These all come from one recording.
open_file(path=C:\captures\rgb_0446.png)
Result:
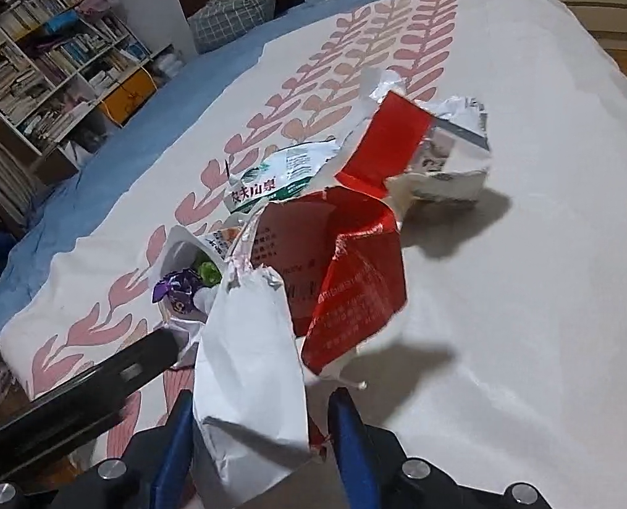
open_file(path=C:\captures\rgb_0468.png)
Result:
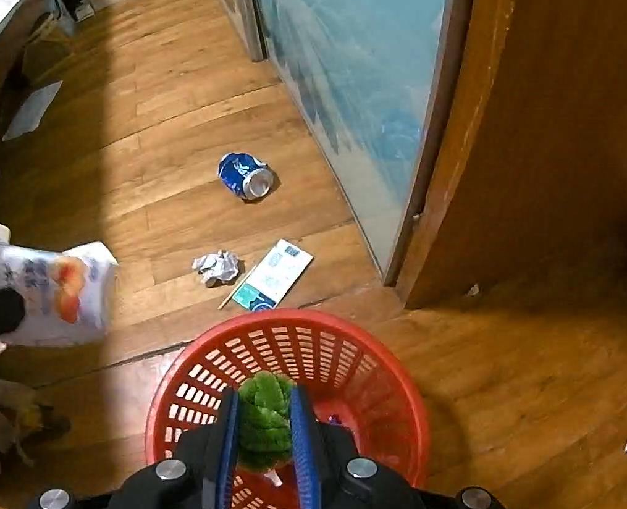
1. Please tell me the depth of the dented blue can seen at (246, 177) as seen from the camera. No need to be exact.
71 centimetres.
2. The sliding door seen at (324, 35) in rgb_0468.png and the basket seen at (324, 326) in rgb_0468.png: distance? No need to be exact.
41 centimetres.
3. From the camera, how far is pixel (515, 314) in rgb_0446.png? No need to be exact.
16 centimetres.
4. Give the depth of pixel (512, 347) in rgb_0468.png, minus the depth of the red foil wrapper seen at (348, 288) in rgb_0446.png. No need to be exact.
47 centimetres.
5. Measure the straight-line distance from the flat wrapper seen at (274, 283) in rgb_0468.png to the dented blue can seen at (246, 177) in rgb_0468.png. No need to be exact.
21 centimetres.
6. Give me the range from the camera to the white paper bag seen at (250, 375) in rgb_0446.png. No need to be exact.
9 centimetres.
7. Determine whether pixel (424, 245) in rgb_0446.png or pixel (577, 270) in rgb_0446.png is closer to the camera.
Pixel (577, 270) in rgb_0446.png.
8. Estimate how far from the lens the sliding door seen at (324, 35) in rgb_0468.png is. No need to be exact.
49 centimetres.
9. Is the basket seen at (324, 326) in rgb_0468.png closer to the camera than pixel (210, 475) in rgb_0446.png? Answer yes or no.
No.
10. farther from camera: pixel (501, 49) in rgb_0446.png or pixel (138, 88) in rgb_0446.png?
Pixel (138, 88) in rgb_0446.png.
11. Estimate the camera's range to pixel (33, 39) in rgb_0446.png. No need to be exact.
166 centimetres.
